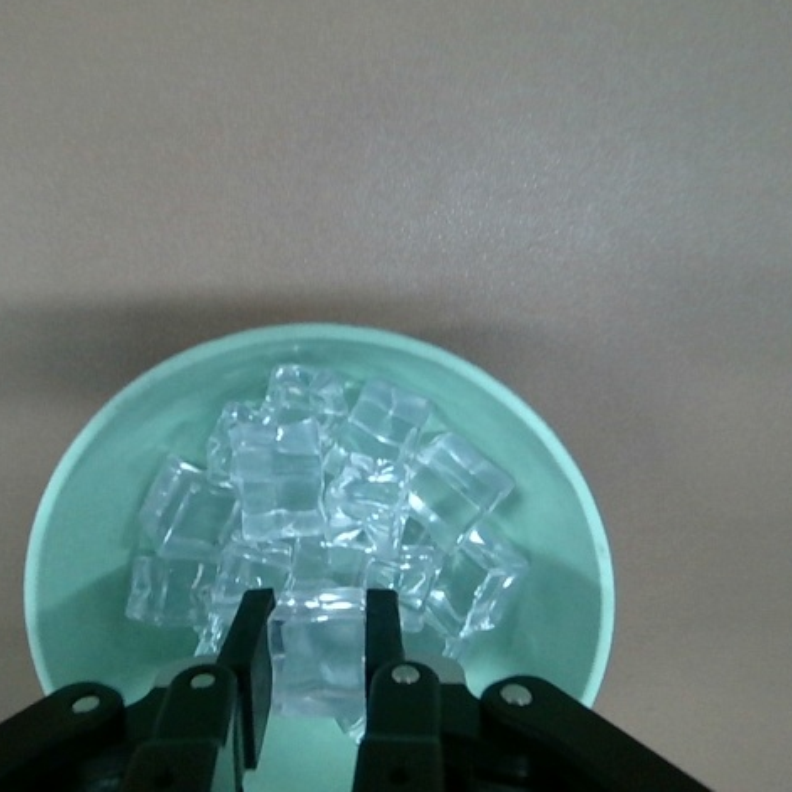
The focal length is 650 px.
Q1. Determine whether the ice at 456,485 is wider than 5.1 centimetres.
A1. No.

